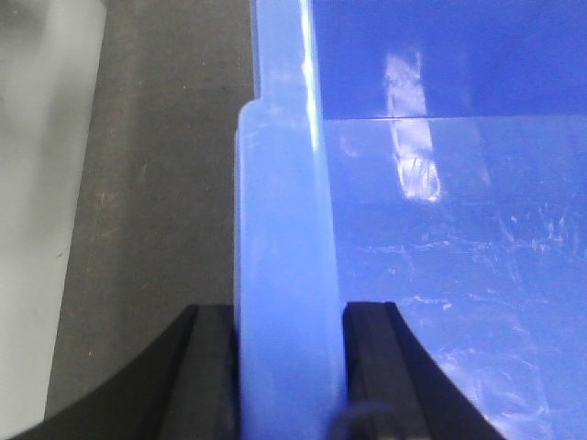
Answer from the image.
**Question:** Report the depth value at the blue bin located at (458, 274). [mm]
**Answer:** 269mm

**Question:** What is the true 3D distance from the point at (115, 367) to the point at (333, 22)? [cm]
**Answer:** 35.0cm

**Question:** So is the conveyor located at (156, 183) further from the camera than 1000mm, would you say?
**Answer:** No

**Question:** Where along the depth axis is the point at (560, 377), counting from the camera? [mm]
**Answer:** 262mm

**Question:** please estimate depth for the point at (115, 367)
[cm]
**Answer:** 41.3cm

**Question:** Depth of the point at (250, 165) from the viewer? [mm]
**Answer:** 101mm

